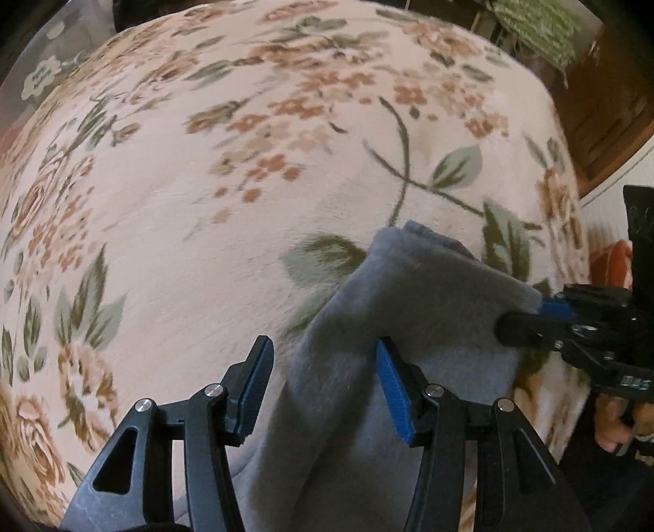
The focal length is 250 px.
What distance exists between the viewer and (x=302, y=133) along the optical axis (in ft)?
0.561

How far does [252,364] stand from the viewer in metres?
0.093

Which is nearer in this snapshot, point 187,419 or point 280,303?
point 187,419

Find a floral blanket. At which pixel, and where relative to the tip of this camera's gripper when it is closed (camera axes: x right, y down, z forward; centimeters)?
(229,228), offset (-5.9, -6.5, 1.8)

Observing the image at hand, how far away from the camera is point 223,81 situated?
0.203 metres

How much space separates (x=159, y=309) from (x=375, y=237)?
13.9 cm

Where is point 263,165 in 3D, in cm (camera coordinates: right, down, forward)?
(-4.2, -7.8, 16.2)

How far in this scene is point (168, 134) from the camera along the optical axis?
0.178 meters

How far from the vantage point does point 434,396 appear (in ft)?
0.233

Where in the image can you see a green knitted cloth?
(536,29)

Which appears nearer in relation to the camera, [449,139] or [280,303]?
[280,303]

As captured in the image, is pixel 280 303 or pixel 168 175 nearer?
pixel 280 303

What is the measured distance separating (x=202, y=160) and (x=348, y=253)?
0.450 feet

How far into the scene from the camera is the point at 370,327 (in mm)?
119

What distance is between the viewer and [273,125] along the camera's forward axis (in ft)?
0.575

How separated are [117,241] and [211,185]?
3.62 inches

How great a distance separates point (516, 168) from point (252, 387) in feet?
0.854

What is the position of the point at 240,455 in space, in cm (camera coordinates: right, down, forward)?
(-4.7, 10.0, 10.9)

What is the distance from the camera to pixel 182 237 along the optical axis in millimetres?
148
